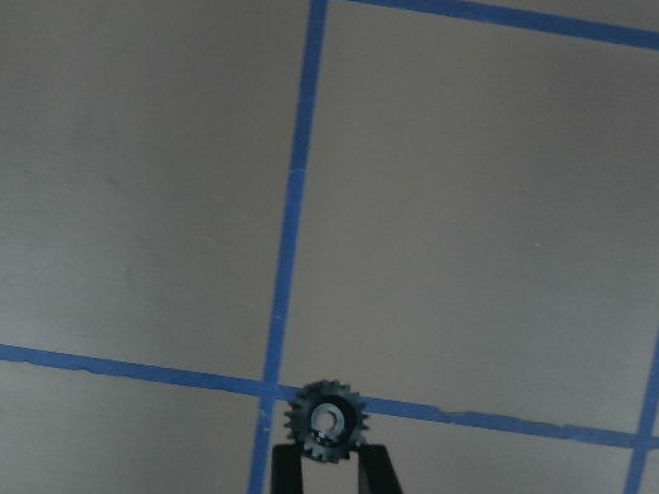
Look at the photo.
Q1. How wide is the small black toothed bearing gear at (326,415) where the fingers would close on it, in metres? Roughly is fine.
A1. 0.02 m

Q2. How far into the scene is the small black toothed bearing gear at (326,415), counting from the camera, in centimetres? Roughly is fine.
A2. 16 cm

